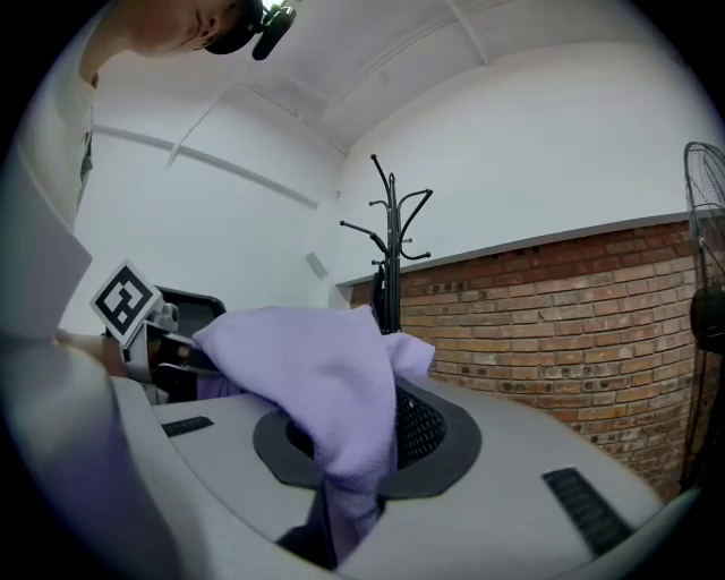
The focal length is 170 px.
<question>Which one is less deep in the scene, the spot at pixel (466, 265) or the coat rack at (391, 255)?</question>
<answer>The coat rack at (391, 255)</answer>
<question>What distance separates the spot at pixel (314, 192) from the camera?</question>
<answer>137.7 centimetres</answer>
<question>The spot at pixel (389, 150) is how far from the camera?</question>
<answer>115.0 centimetres</answer>
